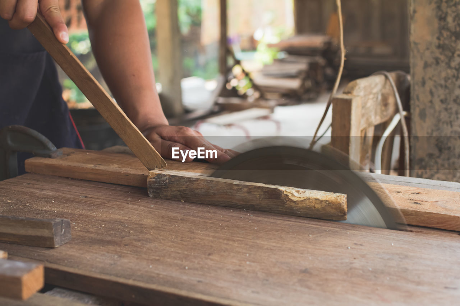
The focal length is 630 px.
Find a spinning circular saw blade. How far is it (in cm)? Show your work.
Pixel: (312, 179)
Edge pixels: (237, 155), (399, 227)
Apparent size = sqrt((399 - 237)^2 + (227 - 155)^2) = 177 px
Real size: about 29.0 cm
Depth = focal length * real size / apparent size = 630 * 29.0 / 177 = 103.2 cm
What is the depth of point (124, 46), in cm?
132.9
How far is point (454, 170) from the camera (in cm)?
154.9
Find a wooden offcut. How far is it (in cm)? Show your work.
Pixel: (246, 194)
Edge pixels: (147, 182), (346, 208)
Apparent size = sqrt((346 - 147)^2 + (208 - 182)^2) = 201 px
Real size: about 33.1 cm
Depth = focal length * real size / apparent size = 630 * 33.1 / 201 = 103.7 cm
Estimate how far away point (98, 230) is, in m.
0.975
